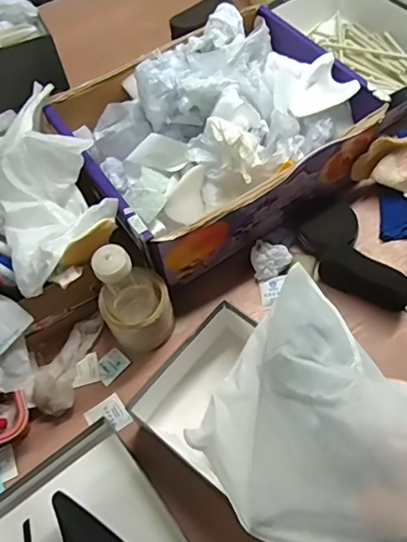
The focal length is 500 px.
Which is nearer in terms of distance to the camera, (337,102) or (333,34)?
(337,102)

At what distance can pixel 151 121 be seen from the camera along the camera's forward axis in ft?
2.383

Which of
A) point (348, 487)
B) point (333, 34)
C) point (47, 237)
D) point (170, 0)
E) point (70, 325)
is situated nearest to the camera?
point (348, 487)

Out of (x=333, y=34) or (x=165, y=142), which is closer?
(x=165, y=142)

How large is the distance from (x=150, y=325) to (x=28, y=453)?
8.61 inches

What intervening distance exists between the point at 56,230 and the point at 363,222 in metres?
0.449

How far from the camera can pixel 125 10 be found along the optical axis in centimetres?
108.3

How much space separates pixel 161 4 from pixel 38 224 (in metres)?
0.709

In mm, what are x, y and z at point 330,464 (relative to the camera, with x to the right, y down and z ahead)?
(90, 138, 350)

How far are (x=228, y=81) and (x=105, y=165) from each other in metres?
0.221

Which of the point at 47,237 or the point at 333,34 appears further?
the point at 333,34

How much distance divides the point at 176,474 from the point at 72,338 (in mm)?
224

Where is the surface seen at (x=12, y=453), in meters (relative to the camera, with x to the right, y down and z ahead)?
(-0.236, 0.226, 0.626)

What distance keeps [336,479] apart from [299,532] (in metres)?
0.050

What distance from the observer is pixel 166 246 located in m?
0.608

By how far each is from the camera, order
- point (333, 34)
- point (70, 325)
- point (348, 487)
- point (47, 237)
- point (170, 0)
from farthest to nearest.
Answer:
point (170, 0), point (333, 34), point (70, 325), point (47, 237), point (348, 487)

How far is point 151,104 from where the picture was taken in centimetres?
70.7

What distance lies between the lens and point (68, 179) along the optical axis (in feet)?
2.124

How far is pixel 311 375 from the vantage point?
1.240 feet

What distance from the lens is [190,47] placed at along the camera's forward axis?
0.769 metres

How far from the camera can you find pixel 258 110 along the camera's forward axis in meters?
0.735

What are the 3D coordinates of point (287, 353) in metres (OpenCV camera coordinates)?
(0.067, 0.066, 0.394)

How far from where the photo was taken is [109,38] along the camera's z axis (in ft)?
3.544
